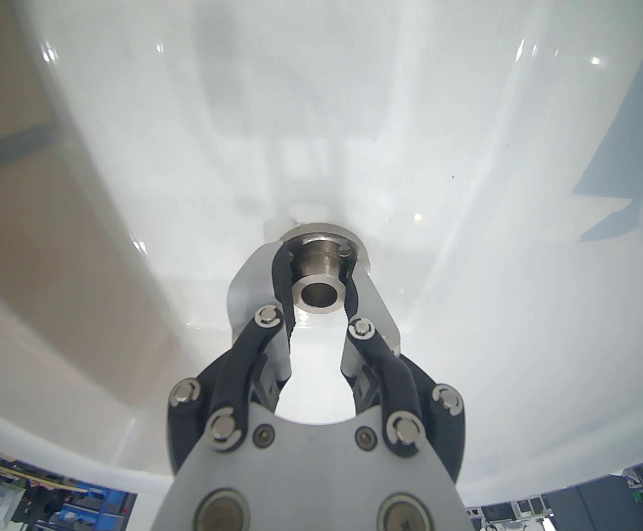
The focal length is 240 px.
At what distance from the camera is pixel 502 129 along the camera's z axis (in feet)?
0.289

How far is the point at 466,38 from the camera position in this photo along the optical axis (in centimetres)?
7.2

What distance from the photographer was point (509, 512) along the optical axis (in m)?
2.524

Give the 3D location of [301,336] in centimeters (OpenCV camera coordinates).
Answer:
(-0.9, 5.1, 18.1)

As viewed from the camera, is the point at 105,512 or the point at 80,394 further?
the point at 105,512

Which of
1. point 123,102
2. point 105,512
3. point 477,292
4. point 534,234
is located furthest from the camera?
point 105,512

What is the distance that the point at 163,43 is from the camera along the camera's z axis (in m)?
0.074

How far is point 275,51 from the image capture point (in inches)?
3.00

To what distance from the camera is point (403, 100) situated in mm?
84

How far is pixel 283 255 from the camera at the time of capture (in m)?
0.119

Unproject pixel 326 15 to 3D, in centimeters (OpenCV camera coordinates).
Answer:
(0.4, -7.9, 7.0)

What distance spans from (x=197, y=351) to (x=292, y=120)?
18.4 cm

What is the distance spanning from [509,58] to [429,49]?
0.093 ft

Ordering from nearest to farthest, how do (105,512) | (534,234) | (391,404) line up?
(391,404)
(534,234)
(105,512)

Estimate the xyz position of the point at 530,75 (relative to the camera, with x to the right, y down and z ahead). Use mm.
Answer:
(77, -68, 76)

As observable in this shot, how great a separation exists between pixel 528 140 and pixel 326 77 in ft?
0.272

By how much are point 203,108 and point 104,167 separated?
54mm

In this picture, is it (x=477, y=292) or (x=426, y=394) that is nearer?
(x=426, y=394)

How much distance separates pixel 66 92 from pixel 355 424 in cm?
15.1

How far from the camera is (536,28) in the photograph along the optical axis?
0.067 m

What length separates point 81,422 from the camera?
100 mm

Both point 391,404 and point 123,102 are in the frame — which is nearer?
point 391,404

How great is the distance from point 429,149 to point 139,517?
931 millimetres
